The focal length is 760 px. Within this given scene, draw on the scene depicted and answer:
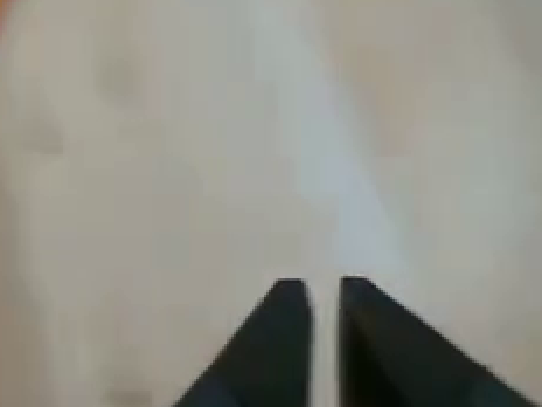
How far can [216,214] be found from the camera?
0.647 feet

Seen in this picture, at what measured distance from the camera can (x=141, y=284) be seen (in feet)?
0.639

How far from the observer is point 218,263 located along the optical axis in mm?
194

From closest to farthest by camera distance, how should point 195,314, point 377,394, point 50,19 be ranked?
point 377,394 < point 195,314 < point 50,19

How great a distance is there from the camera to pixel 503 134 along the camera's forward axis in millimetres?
196

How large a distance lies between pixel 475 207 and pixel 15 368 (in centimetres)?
12.4

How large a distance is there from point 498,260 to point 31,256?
0.120 m

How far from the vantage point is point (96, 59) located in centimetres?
20.9

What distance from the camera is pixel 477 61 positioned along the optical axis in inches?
7.90

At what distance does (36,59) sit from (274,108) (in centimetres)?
7.0

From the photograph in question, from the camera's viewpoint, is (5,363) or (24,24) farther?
(24,24)

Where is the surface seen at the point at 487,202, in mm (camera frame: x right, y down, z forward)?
(54, 0, 193)

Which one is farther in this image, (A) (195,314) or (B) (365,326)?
(A) (195,314)

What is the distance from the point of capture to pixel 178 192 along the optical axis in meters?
0.199

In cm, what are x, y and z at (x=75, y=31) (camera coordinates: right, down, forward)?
(-5.6, -4.9, 21.1)

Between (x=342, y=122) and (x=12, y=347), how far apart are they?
0.103 meters

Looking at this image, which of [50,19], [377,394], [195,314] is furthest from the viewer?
[50,19]

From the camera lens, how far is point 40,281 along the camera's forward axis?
0.197m

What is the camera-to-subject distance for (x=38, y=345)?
0.634 feet

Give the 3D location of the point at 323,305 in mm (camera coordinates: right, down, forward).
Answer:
(6, 12, 93)

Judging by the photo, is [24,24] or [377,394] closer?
[377,394]

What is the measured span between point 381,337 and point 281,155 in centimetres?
12.0

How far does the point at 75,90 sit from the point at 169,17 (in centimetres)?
3.3
